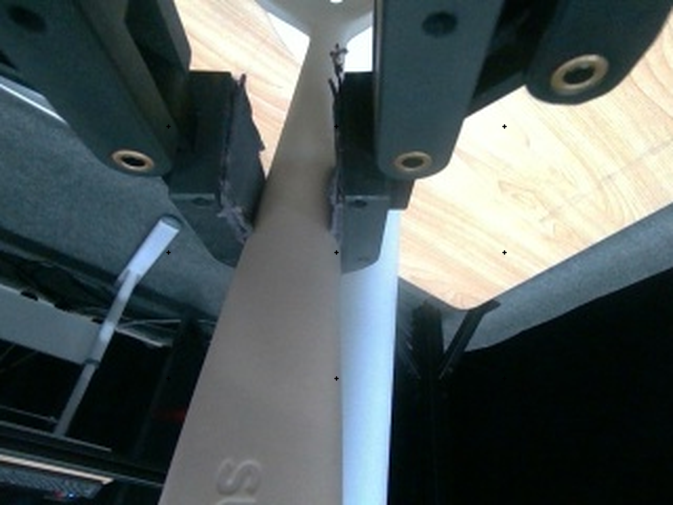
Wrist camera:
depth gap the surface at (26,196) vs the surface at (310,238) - 142.7 cm.
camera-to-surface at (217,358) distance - 6.9 cm.
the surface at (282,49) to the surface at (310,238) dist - 36.3 cm.
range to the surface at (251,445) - 6.0 cm.
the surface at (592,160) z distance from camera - 45.8 cm.
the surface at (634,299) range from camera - 135.9 cm.
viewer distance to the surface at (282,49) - 40.0 cm.
